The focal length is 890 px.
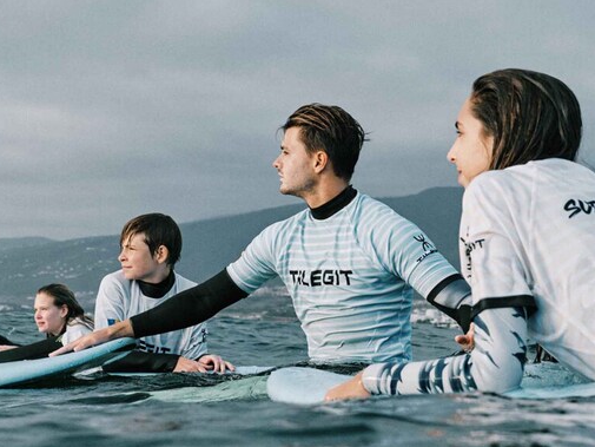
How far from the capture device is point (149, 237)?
7.77 m

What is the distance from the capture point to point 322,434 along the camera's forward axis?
10.2 ft

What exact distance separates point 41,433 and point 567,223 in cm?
229

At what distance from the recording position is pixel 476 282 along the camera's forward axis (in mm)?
3146

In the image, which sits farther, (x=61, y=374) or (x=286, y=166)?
(x=61, y=374)

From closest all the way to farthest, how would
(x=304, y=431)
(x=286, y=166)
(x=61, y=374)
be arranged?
(x=304, y=431) → (x=286, y=166) → (x=61, y=374)

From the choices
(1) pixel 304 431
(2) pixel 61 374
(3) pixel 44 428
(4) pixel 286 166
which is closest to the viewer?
(1) pixel 304 431

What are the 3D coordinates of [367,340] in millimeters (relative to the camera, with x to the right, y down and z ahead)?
(422, 713, 5555)

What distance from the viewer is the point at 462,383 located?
10.3 feet

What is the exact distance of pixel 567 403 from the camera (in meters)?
3.36

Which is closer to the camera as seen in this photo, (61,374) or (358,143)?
(358,143)

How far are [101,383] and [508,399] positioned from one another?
4139 millimetres

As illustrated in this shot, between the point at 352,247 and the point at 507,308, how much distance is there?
2.36 meters

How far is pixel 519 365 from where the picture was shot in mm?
3073

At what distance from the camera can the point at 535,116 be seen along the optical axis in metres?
3.41

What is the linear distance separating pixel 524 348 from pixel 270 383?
139cm

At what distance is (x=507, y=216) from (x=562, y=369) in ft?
4.16

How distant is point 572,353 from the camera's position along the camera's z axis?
11.0 ft

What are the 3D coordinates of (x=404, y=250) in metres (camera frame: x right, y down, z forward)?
(0.61, 0.15, 5.19)

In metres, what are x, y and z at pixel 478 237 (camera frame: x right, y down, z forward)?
(0.63, 0.05, 3.19)

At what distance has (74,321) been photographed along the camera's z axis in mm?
8820

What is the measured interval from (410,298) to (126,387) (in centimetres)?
215
